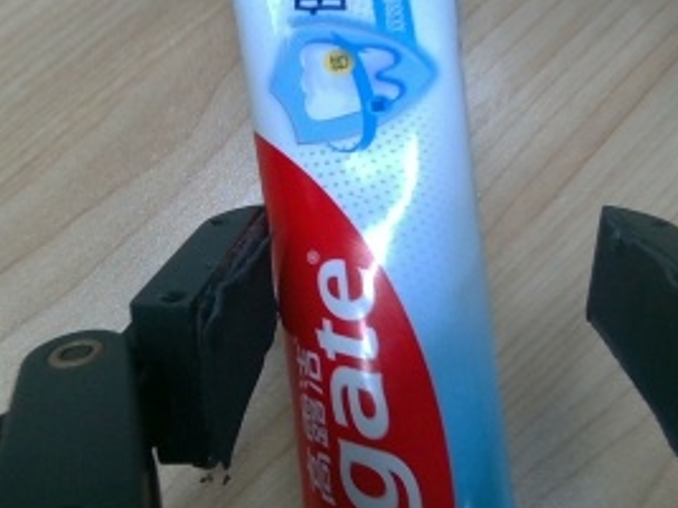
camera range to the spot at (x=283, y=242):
89 millimetres
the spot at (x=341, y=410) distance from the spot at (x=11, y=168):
95 millimetres
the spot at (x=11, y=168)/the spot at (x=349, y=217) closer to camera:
the spot at (x=349, y=217)
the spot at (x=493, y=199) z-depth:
126 millimetres
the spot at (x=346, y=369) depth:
94 millimetres
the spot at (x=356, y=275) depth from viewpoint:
94 millimetres
